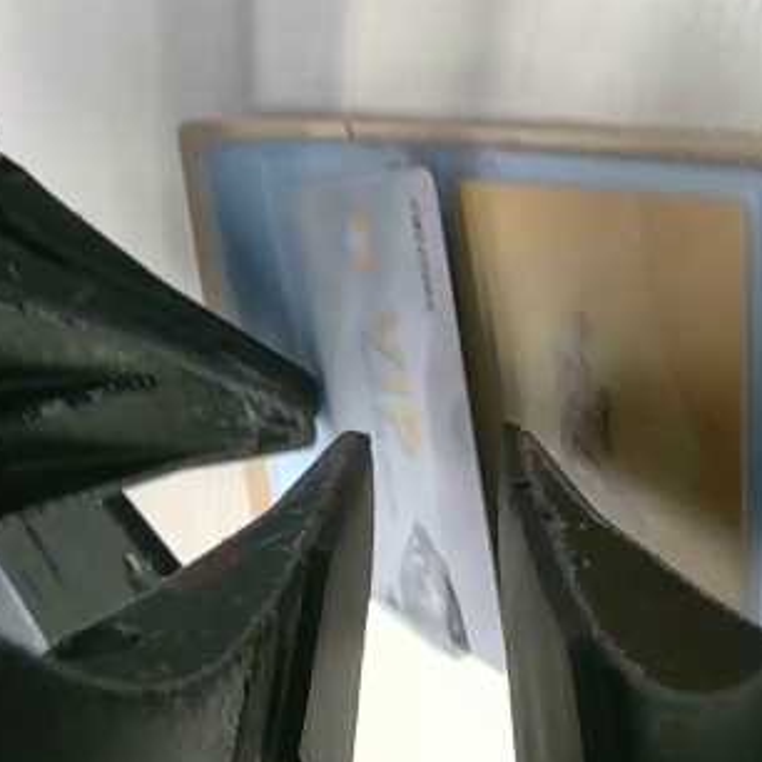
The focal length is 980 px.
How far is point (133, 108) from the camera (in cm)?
25.4
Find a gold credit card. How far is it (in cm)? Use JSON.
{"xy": [601, 297], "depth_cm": 14.9}
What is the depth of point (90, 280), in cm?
18.3
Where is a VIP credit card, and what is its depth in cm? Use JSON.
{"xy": [387, 334], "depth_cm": 17.7}
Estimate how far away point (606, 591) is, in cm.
8.7
